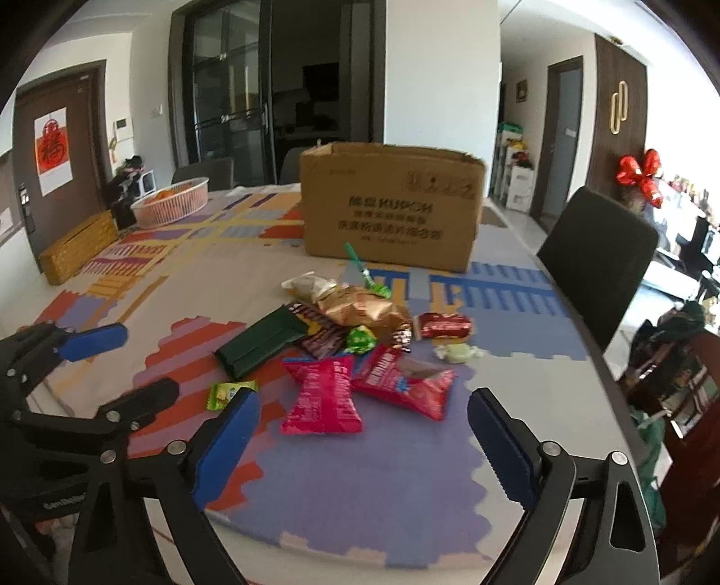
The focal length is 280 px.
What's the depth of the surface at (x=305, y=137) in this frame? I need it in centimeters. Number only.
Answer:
299.3
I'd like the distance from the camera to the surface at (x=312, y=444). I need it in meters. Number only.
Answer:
0.178
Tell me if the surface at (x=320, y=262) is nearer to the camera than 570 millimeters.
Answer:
Yes
